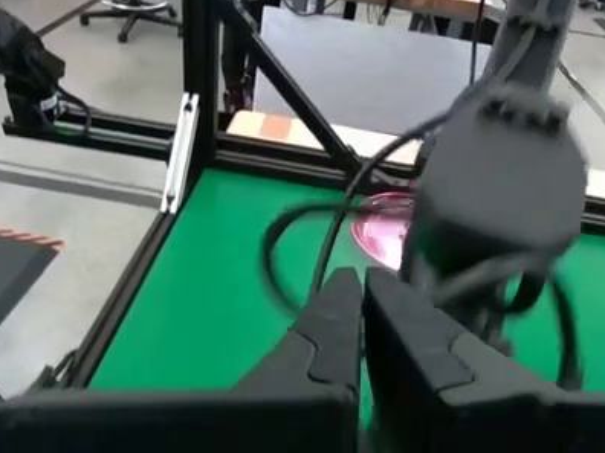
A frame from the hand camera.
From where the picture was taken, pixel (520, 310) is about 0.23 meters away.
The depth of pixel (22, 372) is 1.27 meters.
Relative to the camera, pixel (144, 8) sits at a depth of 3.25 meters.
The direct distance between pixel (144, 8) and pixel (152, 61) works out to 0.64 meters.
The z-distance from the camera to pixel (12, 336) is 1.35 meters.
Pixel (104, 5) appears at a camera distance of 3.39 meters.
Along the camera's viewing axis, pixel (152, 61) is 2.87 meters out.
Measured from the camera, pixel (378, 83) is 1.42 meters away.
